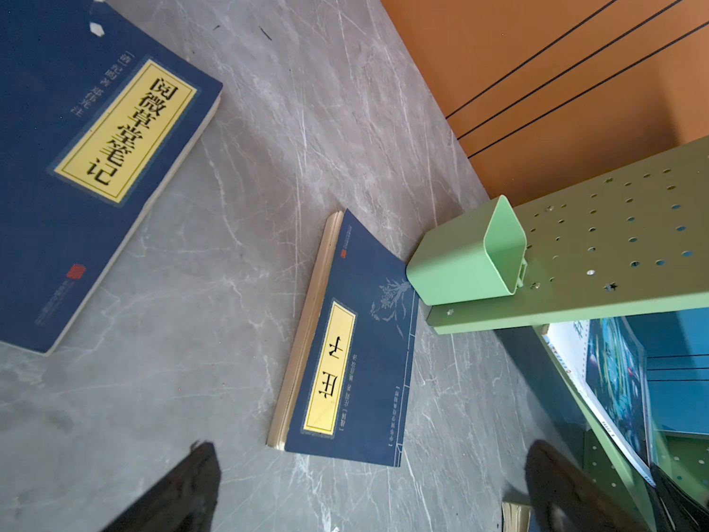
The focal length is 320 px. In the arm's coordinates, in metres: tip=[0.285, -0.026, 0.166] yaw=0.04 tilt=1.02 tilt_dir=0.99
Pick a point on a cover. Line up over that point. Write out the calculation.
Cover: at (353, 395)
Spot straight below the gripper: (202, 423)
Gap right in the image ≈ 0.108 m
Gap up in the image ≈ 0.013 m
Image right, in the arm's axes = (cos(yaw), sin(yaw)) = (cos(0.04), sin(0.04)) = (0.999, 0.040)
Image up, in the arm's axes = (-sin(yaw), cos(yaw)) = (-0.040, 0.999)
Move = gap right * image right + gap up * image up = 0.108 * (0.999, 0.040) + 0.013 * (-0.040, 0.999) = (0.107, 0.017) m
New position = tip + move = (0.285, -0.026) + (0.107, 0.017) = (0.392, -0.009) m
Length of the move = sqrt(0.107^2 + 0.017^2) = 0.108 m
Lined up before the move (within 0.02 m)? 0.108 >= 0.02, so no
